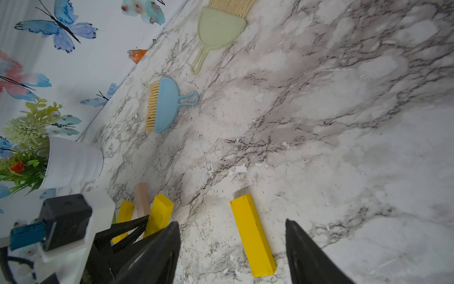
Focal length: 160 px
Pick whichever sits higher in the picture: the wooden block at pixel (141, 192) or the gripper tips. the wooden block at pixel (141, 192)
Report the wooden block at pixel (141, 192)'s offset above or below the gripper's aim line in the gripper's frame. down by 16.1 centimeters
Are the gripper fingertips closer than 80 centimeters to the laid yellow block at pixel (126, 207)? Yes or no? yes
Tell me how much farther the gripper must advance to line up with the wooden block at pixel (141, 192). 19.8 centimeters
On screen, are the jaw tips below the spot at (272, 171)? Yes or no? yes
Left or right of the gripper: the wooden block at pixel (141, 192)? left
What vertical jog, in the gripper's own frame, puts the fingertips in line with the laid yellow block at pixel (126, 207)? down by 19.9 centimeters
